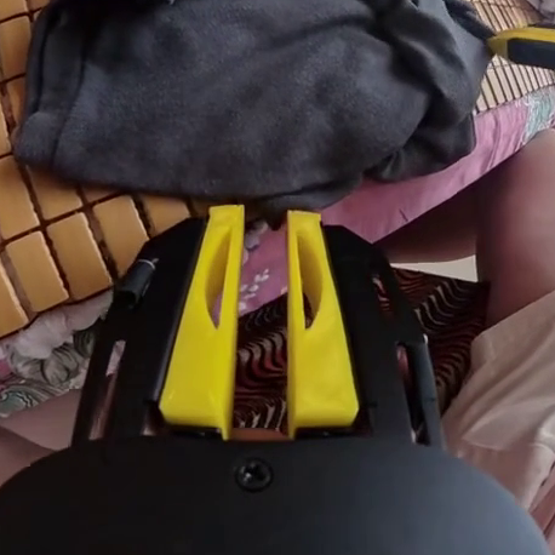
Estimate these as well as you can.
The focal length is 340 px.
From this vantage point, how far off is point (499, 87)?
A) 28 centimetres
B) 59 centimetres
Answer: A)
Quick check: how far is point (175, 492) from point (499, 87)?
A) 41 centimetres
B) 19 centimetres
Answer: A)
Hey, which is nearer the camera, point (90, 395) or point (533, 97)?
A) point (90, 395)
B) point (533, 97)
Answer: A)
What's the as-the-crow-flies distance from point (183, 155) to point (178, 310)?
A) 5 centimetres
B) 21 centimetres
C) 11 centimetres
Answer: C)
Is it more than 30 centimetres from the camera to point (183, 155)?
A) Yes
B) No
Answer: B)
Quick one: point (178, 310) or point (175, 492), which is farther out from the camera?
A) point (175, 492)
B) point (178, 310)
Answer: B)
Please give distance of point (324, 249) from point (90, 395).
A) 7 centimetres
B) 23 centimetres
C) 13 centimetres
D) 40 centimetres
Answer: A)
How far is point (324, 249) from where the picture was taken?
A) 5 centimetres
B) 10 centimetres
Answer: B)
